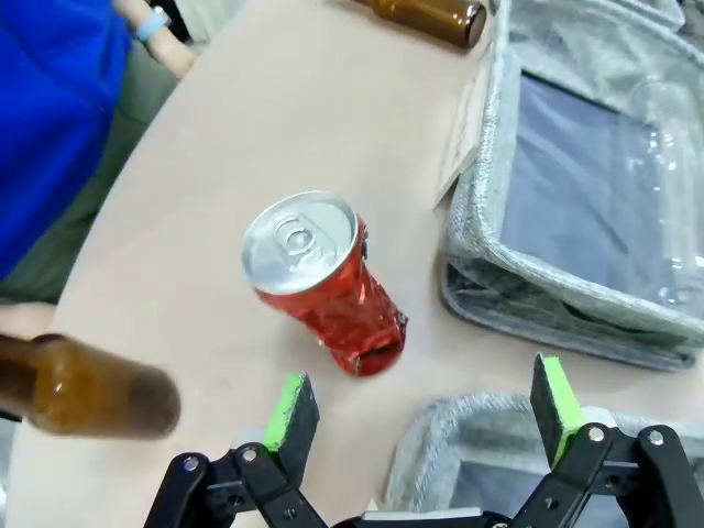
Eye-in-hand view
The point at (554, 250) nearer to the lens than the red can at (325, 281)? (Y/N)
N

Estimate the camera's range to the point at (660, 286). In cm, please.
The depth is 24.6 cm.

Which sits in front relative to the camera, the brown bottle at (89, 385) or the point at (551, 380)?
The closer one is the point at (551, 380).

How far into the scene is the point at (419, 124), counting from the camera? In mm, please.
I'd estimate 326 mm.

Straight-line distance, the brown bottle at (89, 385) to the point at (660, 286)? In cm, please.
Roughly 38.3 cm in a straight line.

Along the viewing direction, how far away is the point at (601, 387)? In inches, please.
Roughly 9.1 in from the viewpoint.

